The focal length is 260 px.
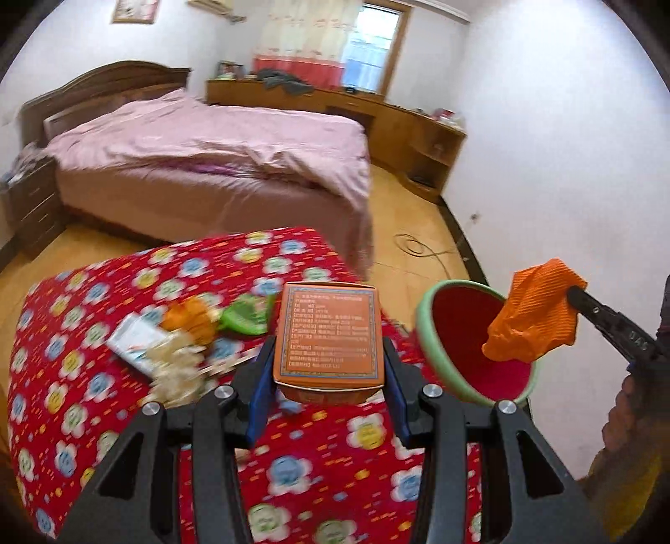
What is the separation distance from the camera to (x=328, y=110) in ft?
8.443

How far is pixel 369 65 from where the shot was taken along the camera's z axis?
251.4 centimetres

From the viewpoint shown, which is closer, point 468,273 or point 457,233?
point 468,273

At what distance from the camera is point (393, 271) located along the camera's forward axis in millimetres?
1384

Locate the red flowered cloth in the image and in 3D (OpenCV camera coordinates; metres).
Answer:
[318,469], at (-0.012, 0.171, 0.182)

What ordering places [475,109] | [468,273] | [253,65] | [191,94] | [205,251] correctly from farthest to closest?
[253,65] > [191,94] > [475,109] > [468,273] > [205,251]

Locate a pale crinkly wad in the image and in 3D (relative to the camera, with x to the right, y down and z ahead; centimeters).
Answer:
(180, 373), at (-12.0, 7.6, 16.8)

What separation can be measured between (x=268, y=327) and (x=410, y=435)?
243mm

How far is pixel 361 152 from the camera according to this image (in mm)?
1333

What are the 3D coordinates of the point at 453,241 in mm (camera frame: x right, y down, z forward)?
(960, -280, 1861)

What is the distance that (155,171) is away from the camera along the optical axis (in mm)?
810

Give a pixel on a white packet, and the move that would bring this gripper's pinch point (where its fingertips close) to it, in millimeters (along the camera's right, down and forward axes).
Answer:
(134,339), offset (-207, 31, 76)

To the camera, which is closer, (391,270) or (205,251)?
(205,251)

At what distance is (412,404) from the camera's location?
0.070 m

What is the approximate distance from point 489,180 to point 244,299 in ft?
5.983

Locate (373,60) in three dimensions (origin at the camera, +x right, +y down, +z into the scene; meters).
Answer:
(0.547, -2.834, 2.455)

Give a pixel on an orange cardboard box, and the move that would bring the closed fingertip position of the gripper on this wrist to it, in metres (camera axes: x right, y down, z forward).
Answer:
(329, 335), offset (-0.001, -0.012, -0.031)

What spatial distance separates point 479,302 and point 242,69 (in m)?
3.815

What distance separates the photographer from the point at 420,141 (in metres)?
2.318

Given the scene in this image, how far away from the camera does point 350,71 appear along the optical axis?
256.8 cm

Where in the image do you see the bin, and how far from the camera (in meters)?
(436, 347), 0.292 meters

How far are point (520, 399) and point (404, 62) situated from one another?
358.9cm
